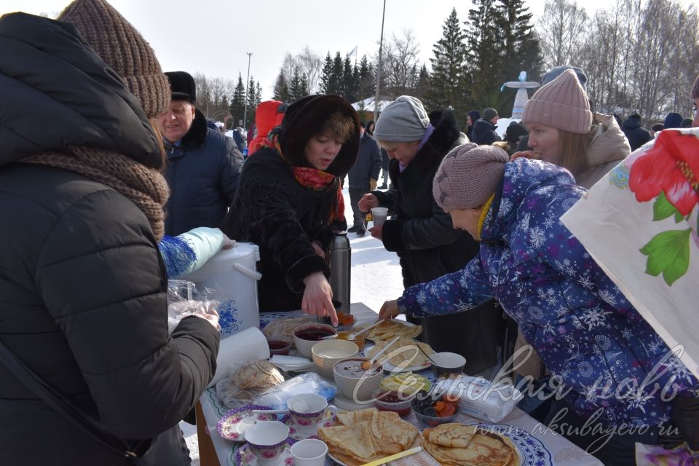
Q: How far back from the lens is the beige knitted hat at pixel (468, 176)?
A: approx. 5.7 ft
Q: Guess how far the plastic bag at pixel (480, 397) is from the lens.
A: approx. 5.2 ft
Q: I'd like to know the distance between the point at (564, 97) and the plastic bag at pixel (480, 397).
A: approx. 4.2 ft
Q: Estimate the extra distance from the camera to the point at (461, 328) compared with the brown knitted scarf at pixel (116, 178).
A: approx. 4.2 ft
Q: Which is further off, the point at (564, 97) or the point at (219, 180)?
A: the point at (219, 180)
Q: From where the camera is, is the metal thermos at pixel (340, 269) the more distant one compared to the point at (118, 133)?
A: yes
